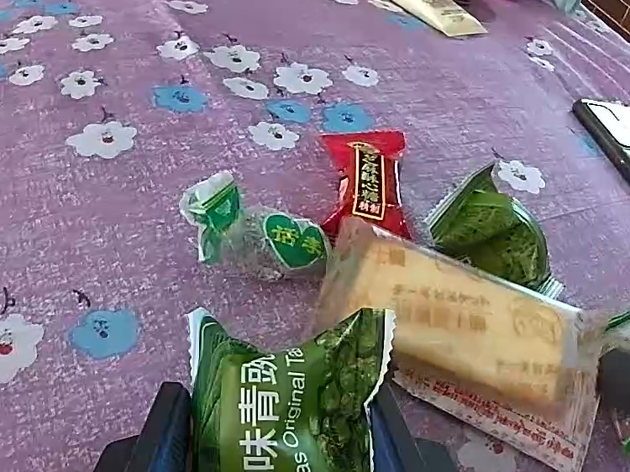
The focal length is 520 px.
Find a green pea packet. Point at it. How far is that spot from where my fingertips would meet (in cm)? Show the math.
Where the fingertips would meet: pixel (272, 396), depth ≈ 13.1 cm
Green pea packet: pixel (278, 423), depth ≈ 9.9 cm
Ahead = object depth − fingertip depth = 9.9 − 13.1 = -3.2 cm
Right of the fingertips ≈ 0.1 cm
Down from the fingertips ≈ -0.3 cm
Straight-line distance = √(ahead² + right² + down²) = √((-3.2)² + 0.1² + (-0.3)²) = 3.2 cm
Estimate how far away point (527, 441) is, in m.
0.137
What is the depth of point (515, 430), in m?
0.138
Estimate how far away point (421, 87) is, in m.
0.264
